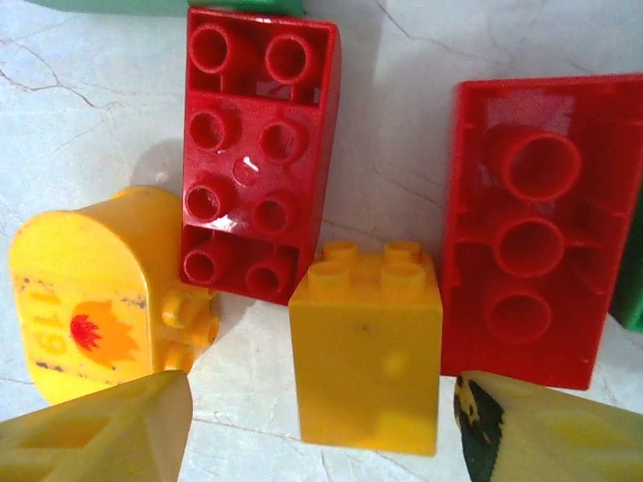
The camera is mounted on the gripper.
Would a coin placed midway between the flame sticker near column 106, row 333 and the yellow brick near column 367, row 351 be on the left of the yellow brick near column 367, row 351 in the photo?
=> yes
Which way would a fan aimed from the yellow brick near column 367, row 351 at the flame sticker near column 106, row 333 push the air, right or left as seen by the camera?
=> left
